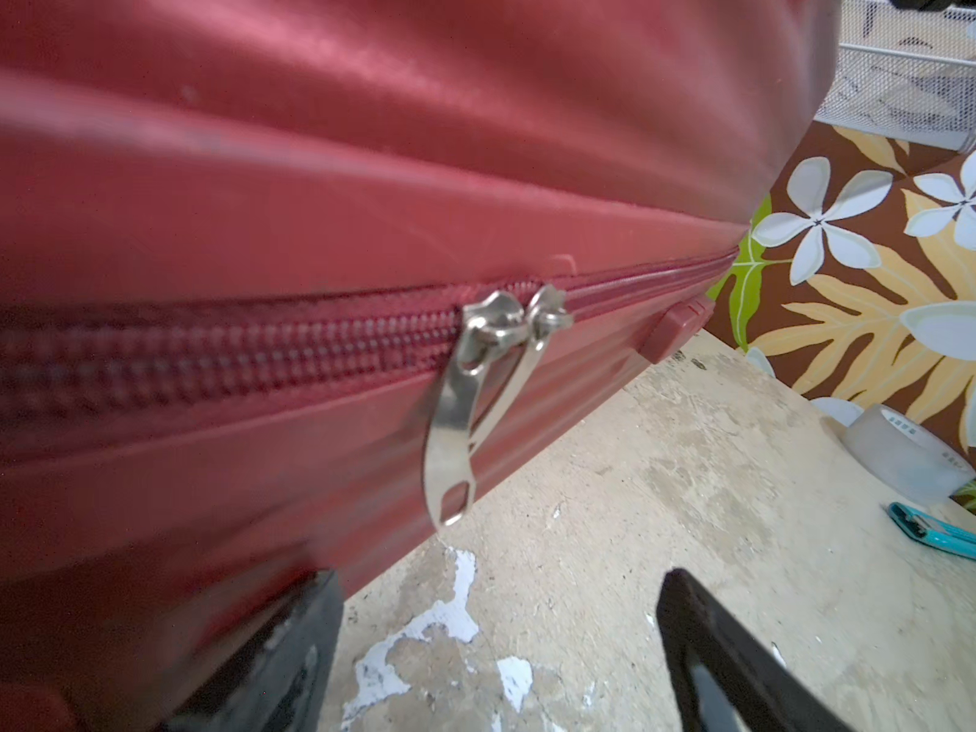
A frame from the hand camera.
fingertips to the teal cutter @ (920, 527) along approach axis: 18.5 cm
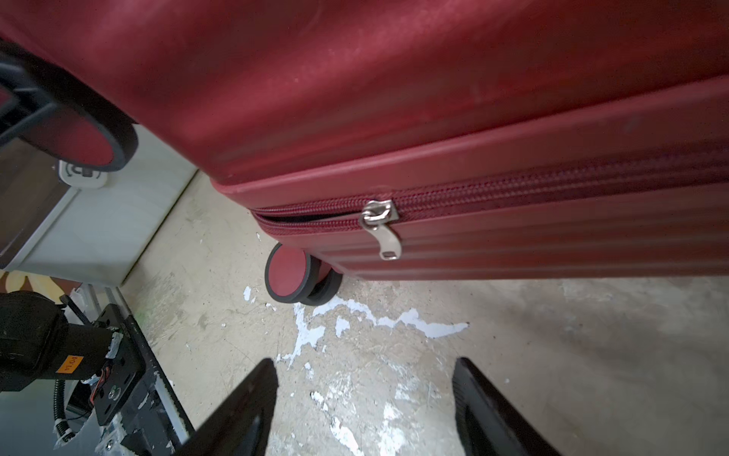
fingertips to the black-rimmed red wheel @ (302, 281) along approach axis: 9.7 cm
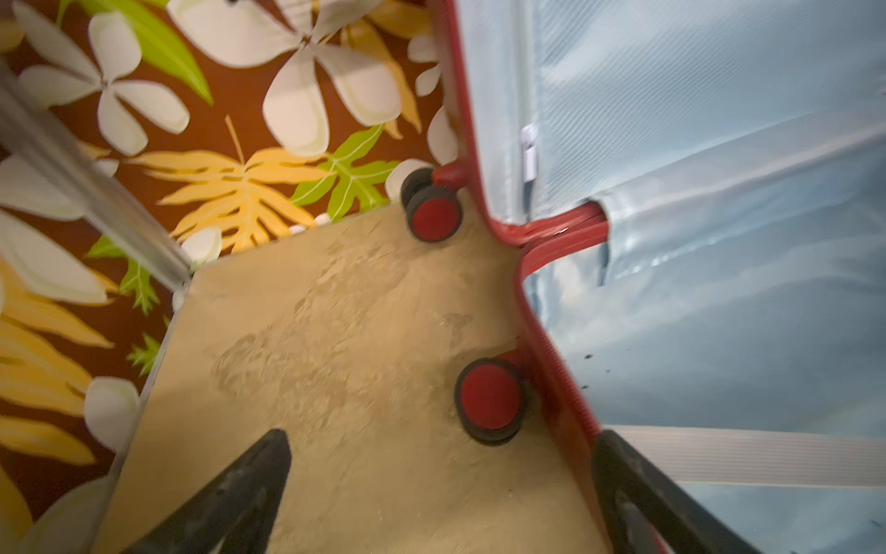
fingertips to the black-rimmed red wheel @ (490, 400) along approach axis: 10.7 cm
